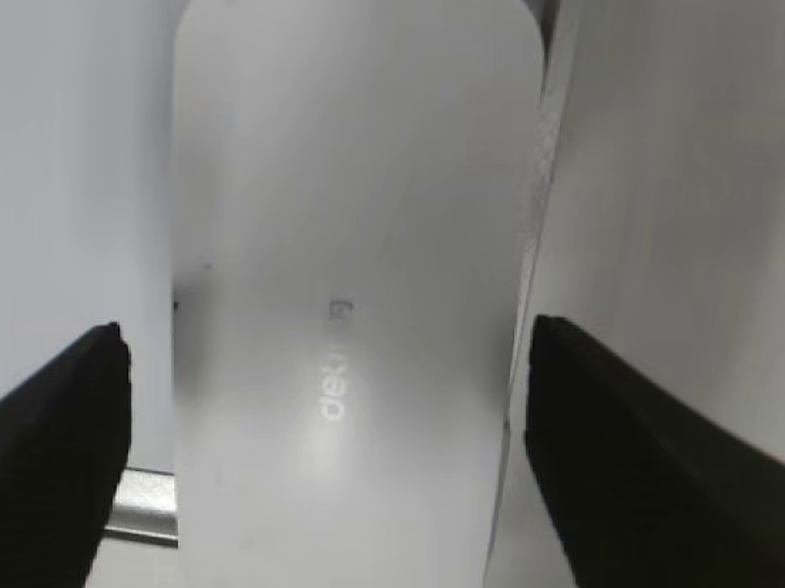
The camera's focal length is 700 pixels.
What is the separation between the fingertips and the eraser in inches?

0.6 in

